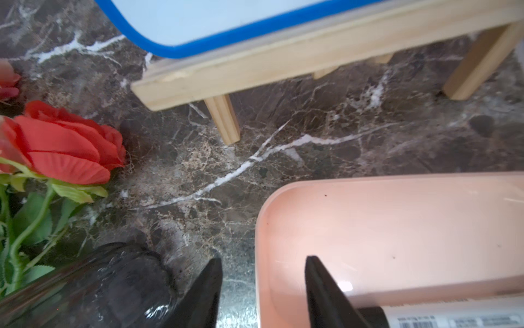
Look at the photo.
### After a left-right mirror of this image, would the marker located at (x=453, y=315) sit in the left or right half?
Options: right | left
left

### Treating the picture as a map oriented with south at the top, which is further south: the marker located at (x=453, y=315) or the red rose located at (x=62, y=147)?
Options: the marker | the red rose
the red rose

